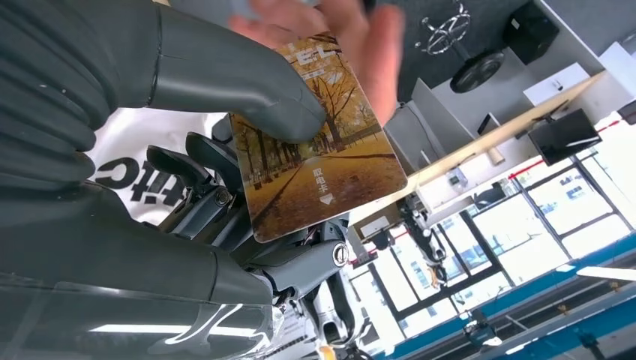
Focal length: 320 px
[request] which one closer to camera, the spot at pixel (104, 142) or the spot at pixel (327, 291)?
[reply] Comparing the spot at pixel (104, 142) and the spot at pixel (327, 291), the smaller distance from the camera belongs to the spot at pixel (104, 142).
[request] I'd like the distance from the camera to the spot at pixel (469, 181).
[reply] The spot at pixel (469, 181) sits 2.87 meters from the camera.
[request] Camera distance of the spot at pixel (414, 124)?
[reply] The range from the camera to the spot at pixel (414, 124) is 3.12 meters.
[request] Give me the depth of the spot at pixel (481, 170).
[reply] From the viewpoint of this photo, the spot at pixel (481, 170) is 2.86 meters away.
